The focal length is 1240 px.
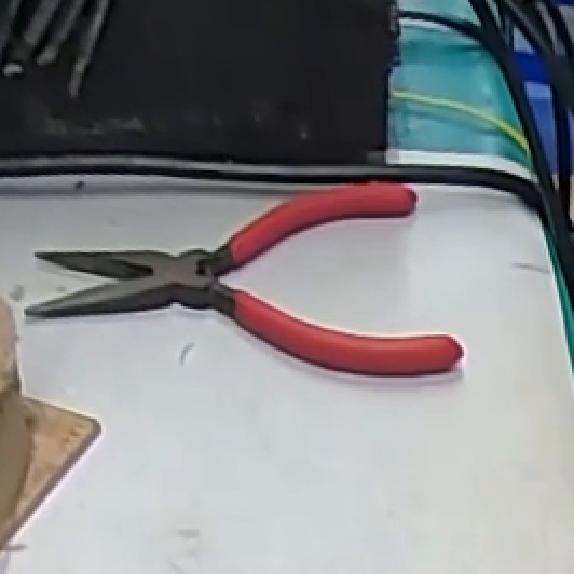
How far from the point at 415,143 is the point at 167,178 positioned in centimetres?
9.8

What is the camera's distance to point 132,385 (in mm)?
349

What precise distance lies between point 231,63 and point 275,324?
9.8cm

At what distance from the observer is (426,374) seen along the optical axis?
14.04 inches

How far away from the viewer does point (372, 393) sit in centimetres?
35.2

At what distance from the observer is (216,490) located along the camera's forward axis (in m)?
0.32

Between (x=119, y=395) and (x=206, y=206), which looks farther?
(x=206, y=206)

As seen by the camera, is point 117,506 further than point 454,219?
No

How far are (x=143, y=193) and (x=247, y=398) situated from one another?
107 millimetres

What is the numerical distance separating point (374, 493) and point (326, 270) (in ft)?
0.31

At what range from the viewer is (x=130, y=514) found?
31.0 centimetres

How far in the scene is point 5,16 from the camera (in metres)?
0.40

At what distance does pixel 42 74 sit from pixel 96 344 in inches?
4.06

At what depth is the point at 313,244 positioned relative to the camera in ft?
1.33

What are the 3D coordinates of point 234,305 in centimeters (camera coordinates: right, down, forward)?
(-1.6, 0.6, 37.5)

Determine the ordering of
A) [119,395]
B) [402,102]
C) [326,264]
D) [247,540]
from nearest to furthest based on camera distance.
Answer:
[247,540]
[119,395]
[326,264]
[402,102]

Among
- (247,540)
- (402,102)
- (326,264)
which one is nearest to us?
(247,540)

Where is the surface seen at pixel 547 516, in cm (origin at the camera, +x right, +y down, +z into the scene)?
(6.7, 5.9, 31.4)

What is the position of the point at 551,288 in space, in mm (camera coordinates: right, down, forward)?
(86, 0, 400)

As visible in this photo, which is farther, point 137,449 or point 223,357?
point 223,357

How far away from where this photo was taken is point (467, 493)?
1.055 ft

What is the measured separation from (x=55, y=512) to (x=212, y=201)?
149 mm

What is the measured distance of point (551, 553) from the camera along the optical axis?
30.3 cm
